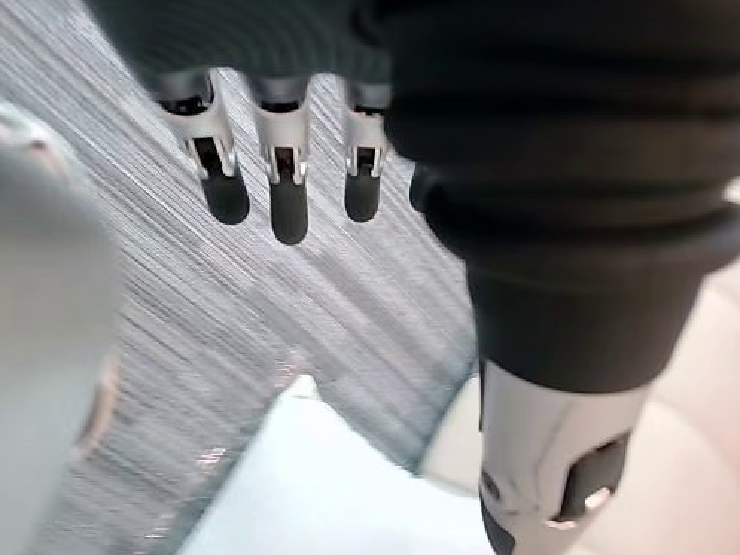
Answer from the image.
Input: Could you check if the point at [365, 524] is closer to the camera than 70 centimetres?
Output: Yep
